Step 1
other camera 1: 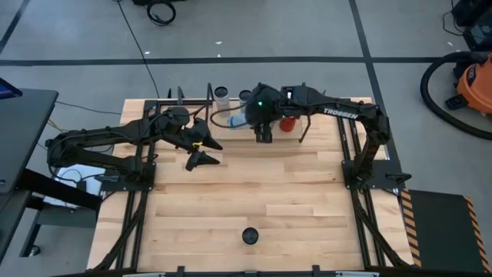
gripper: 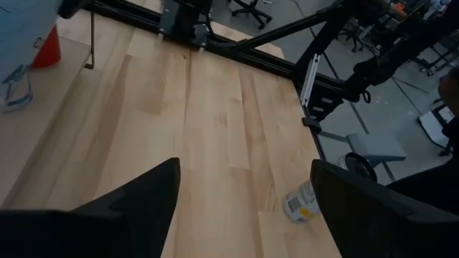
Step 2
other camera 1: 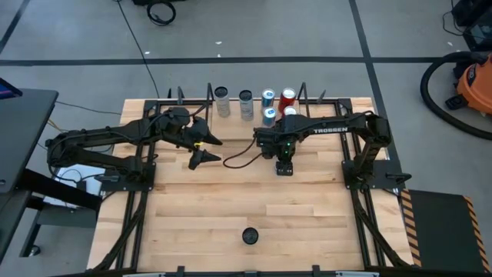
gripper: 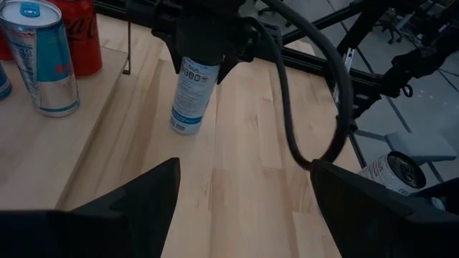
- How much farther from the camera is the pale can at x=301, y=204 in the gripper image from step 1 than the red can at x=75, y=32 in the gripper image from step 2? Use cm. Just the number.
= 8.2
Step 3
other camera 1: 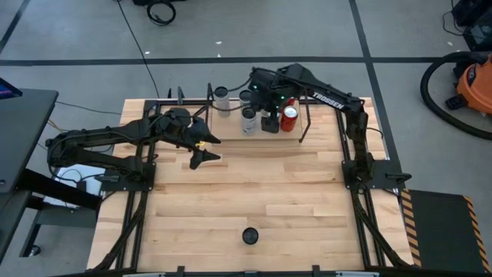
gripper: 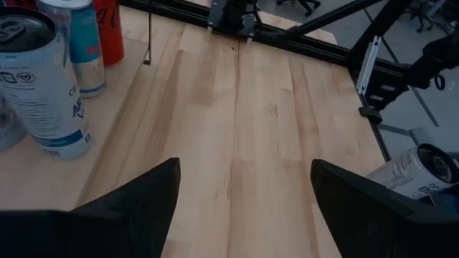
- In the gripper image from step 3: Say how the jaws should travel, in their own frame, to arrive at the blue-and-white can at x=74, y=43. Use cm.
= left by 18.5, up by 6.0 and forward by 17.6
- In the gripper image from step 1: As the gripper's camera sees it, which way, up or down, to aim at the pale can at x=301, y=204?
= down
